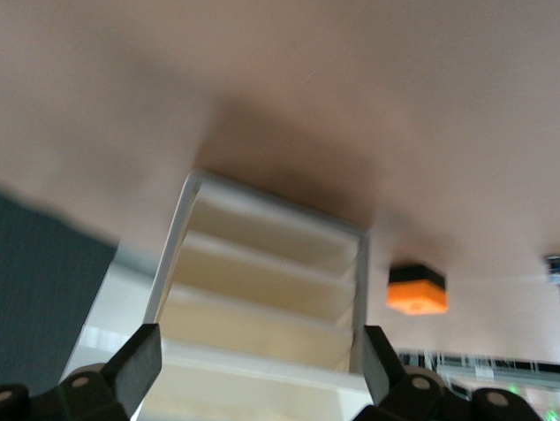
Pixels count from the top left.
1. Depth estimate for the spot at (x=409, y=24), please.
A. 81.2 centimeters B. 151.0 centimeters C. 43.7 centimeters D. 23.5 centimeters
D. 23.5 centimeters
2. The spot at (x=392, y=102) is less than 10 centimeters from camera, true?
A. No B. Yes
A. No
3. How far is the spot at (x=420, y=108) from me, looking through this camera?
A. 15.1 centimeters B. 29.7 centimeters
B. 29.7 centimeters
